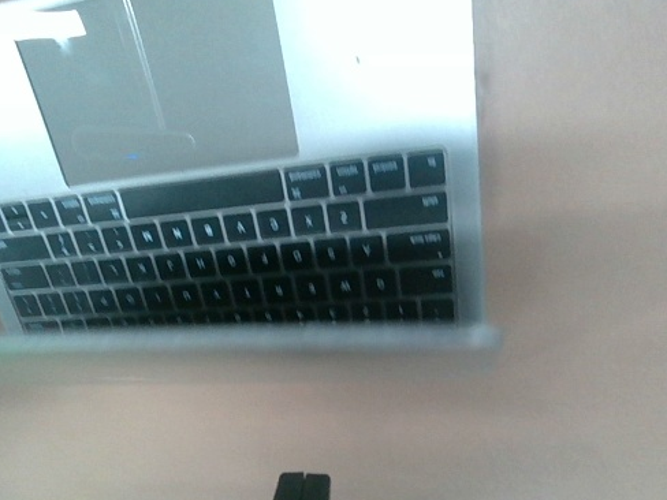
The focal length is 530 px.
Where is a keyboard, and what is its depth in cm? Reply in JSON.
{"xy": [331, 241], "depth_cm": 27.3}
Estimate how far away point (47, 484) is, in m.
0.404
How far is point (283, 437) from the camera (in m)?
0.342
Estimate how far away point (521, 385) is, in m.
0.295
